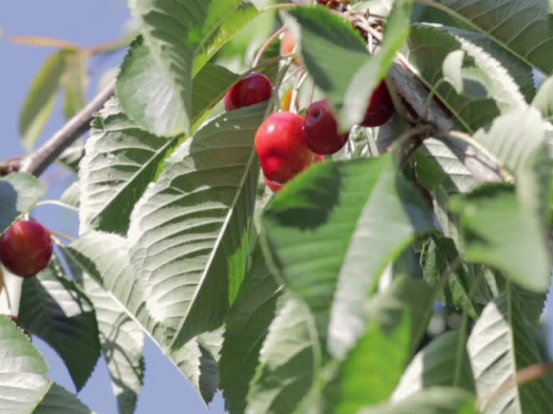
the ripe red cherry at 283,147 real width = 2.4 centimetres.
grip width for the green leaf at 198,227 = 4.2 centimetres.
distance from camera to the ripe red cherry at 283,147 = 55.0 centimetres.
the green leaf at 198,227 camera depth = 57.3 centimetres.
